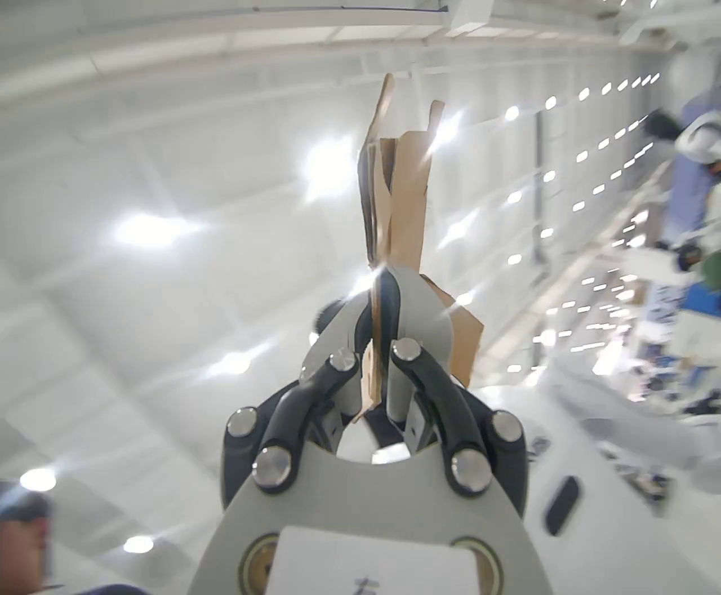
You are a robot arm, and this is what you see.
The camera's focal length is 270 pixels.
Operator: Hey, which is nearer the camera, the point at x=577, y=291 or the point at x=547, y=23?
Robot: The point at x=547, y=23.
Operator: The point at x=547, y=23 and the point at x=577, y=291: distance (feet)?
Robot: Roughly 16.4 feet.
Operator: camera to the point at x=315, y=145 distance pls
I need it in feet.
Robot: Roughly 12.0 feet.
Operator: If I'm looking through this camera, how far away is the point at x=482, y=83 (feet)?
Robot: Roughly 14.5 feet.
Operator: Is the point at x=516, y=58 less than 10 feet away from where the picture was taken? Write 1 for yes and 0 for no.
Robot: 0
